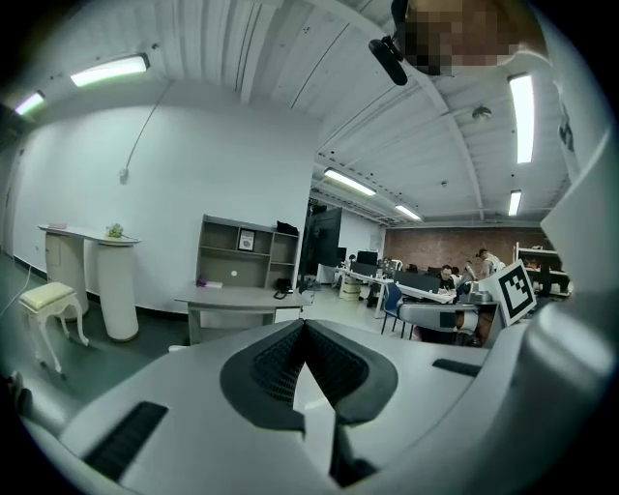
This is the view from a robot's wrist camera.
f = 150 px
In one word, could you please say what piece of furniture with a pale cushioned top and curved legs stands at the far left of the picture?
Stool

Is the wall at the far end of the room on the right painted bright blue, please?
No, the far wall on the right is a brownish red.

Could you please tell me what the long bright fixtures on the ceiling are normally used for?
Lighting the room

Is the gap between the camera and the desk near column 237, row 301 smaller than 0.6 meters? Yes or no?
no

